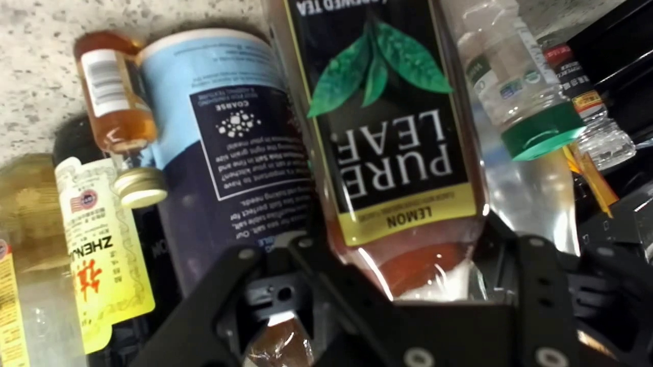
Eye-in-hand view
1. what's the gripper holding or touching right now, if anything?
a pure leaf lemon tea bottle
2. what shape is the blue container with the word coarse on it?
a cylinder
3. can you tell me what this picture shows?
a black gripper is at a pure leaf lemon tea bottle, with a blue canister and several other bottles lying around it on a speckled surface.
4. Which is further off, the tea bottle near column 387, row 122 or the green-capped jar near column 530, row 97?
That would be the green-capped jar.
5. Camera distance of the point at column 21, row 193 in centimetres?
The point at column 21, row 193 sits about 21.8 cm away.
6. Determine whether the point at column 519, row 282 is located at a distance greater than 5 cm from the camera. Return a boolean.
True
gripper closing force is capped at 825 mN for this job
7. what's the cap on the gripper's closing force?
the closing force is capped at 825 mN.
